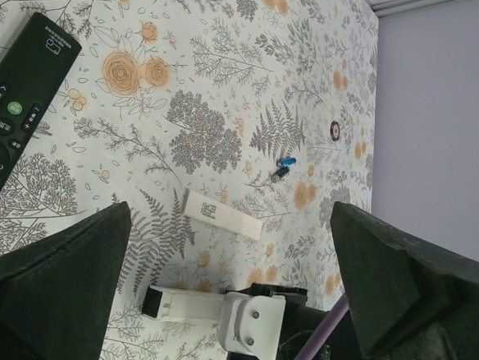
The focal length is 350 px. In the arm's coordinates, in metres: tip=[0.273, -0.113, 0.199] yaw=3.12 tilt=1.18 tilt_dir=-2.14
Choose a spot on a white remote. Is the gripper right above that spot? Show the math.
White remote: pixel (203, 208)
Where the gripper would land: (39, 195)
Gap right in the picture ≈ 0.173 m
Gap up in the picture ≈ -0.019 m
Picture right, in the arm's axes = (cos(yaw), sin(yaw)) = (cos(3.12), sin(3.12)) = (-1.000, 0.022)
Picture up, in the arm's axes = (-sin(yaw), cos(yaw)) = (-0.022, -1.000)
Move = gap right · picture right + gap up · picture up = 0.173 · (-1.000, 0.022) + (-0.019) · (-0.022, -1.000) = (-0.173, 0.023) m
Goal = tip + move = (0.273, -0.113) + (-0.173, 0.023) = (0.100, -0.090) m
Length of the move = √((-0.173)² + 0.023²) = 0.175 m
Lined up (within 0.02 m)? 0.175 ≥ 0.02, so no
